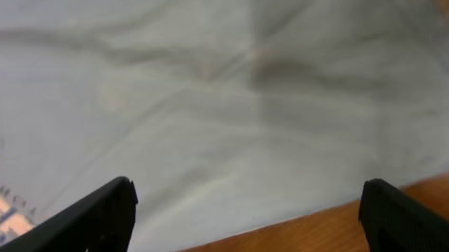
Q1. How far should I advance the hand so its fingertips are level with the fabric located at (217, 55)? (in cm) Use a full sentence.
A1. The fingertips would draw level with the fabric located at (217, 55) after a forward move of 11.7 centimetres.

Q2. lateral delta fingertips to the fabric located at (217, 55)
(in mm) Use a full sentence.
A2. The lateral offset of the fabric located at (217, 55) from the gripper fingertips is 20 millimetres left.

